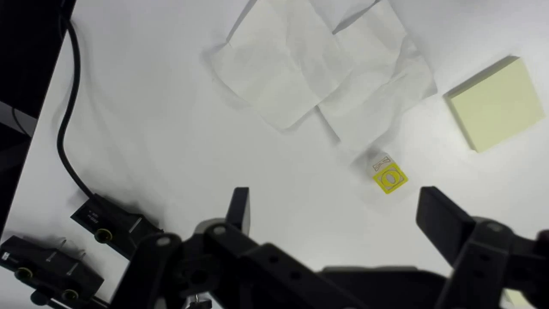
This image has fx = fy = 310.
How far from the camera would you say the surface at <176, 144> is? 38.0 cm.
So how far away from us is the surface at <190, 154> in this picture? 38.4 cm.
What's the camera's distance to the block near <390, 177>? 35.4 cm.
